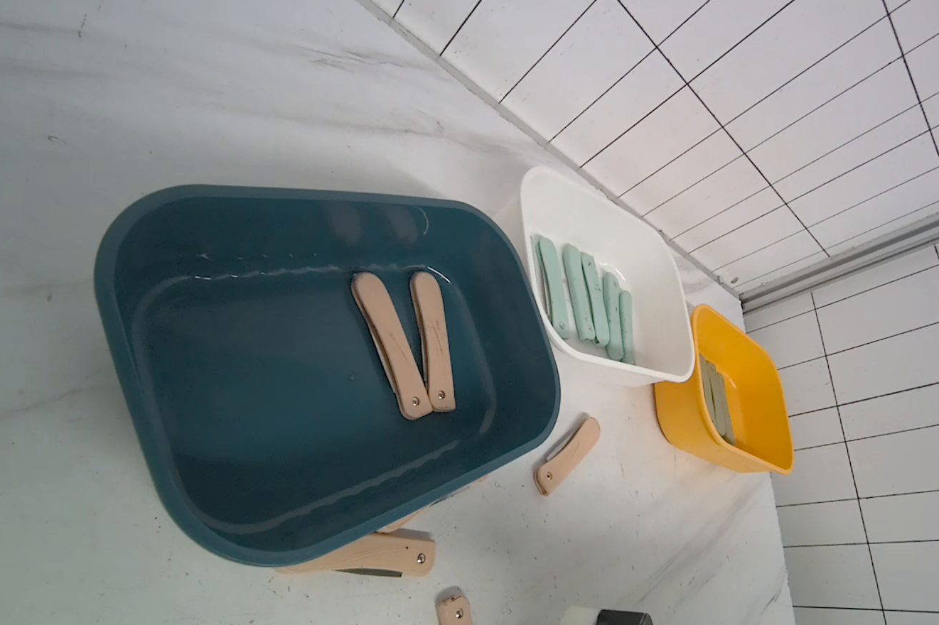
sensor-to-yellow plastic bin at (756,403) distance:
0.684 meters
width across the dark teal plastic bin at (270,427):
0.165 meters
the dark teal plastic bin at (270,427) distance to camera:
0.267 meters
